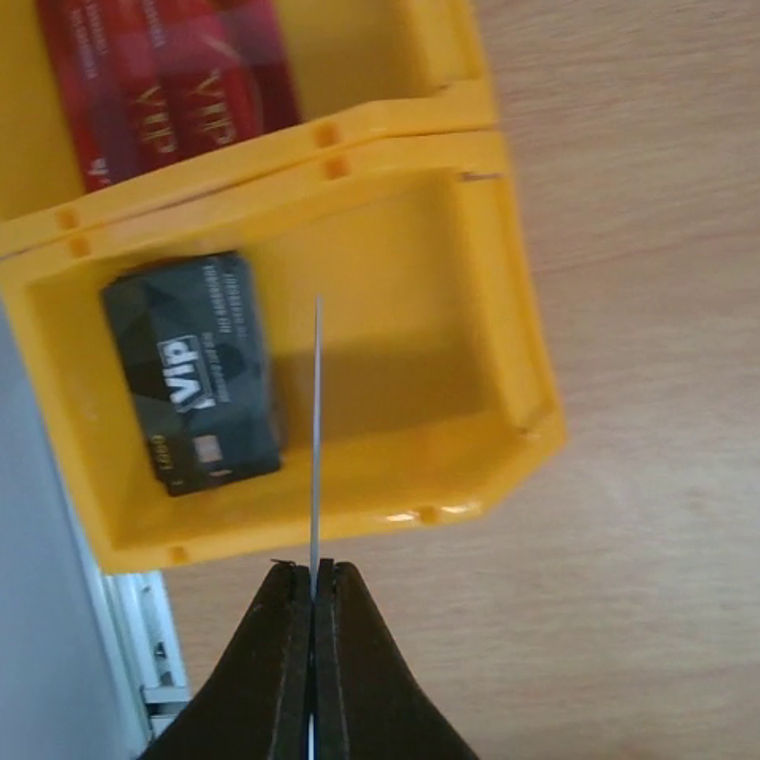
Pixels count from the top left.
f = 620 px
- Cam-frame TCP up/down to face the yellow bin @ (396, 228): Up
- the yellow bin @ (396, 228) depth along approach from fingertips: 18.9 centimetres
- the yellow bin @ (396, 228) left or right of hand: Right
